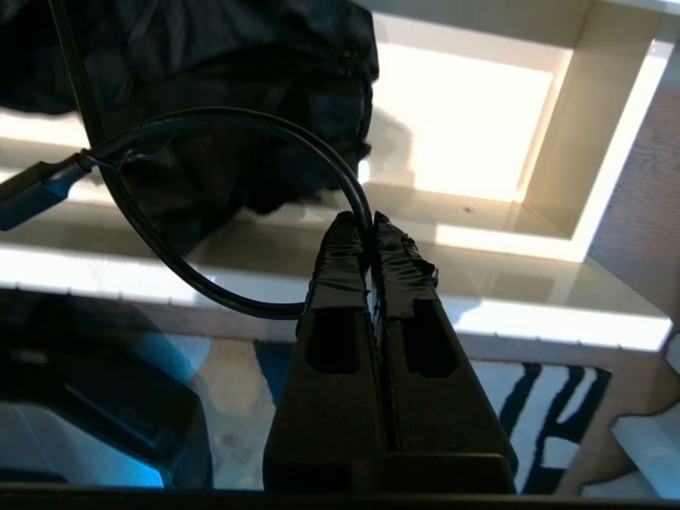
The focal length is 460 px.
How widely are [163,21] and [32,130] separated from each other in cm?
15.9

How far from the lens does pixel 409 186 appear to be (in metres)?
0.31

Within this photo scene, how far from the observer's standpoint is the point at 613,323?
21.7 cm

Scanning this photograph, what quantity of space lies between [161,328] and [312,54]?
0.58m

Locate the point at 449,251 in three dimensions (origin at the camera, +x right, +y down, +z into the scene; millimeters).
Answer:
(60, -2, 253)

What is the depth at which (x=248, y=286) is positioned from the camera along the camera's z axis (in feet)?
0.65

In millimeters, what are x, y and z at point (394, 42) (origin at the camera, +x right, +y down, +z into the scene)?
(32, -126, 271)

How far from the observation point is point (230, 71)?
18.4 centimetres

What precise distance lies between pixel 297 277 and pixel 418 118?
0.487 feet

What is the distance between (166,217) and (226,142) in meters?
0.04

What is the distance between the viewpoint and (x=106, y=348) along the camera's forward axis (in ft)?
2.22

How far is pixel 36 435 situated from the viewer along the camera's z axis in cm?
43.1

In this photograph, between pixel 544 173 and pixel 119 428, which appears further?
pixel 119 428

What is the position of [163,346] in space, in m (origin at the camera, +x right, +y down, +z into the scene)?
(-0.271, 0.140, 0.688)

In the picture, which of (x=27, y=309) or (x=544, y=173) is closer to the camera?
(x=544, y=173)

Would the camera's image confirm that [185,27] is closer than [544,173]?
Yes

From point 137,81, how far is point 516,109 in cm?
22.3

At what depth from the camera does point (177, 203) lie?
0.20m

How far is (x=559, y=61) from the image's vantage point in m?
0.28

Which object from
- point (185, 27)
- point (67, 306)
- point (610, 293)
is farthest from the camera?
point (67, 306)

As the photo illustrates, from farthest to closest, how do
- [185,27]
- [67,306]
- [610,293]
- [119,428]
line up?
[67,306] > [119,428] > [610,293] > [185,27]

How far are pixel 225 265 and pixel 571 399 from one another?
0.76 metres

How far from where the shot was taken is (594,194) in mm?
253
